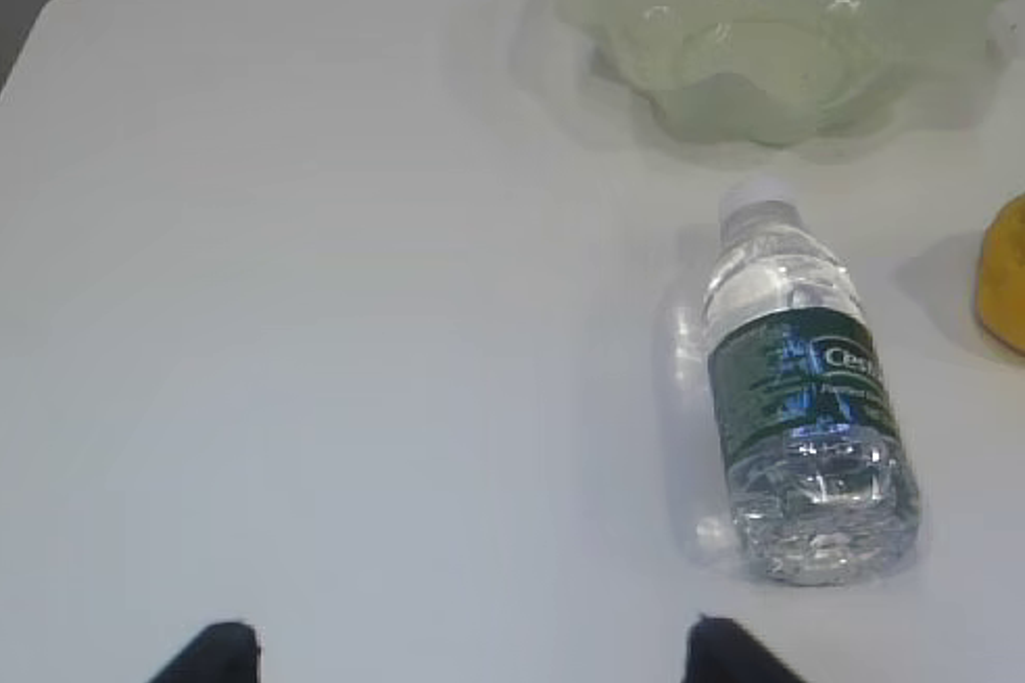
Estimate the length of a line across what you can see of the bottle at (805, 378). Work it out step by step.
Actual size ~ 5.7 cm
Opposite edges: (714, 407), (875, 357)
Size in the image = sqrt((875 - 714)**2 + (407 - 357)**2) = 169 px
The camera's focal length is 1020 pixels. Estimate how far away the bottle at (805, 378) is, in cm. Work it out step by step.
Depth = focal length * actual size / size in the image = 1020 * 5.7 / 169 = 34.4 cm
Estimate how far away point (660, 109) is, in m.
0.536
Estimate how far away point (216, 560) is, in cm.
39.0
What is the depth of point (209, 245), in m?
0.499
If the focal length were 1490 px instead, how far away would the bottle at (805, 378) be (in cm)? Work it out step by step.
Depth = focal length * actual size / size in the image = 1490 * 5.7 / 169 = 50.3 cm
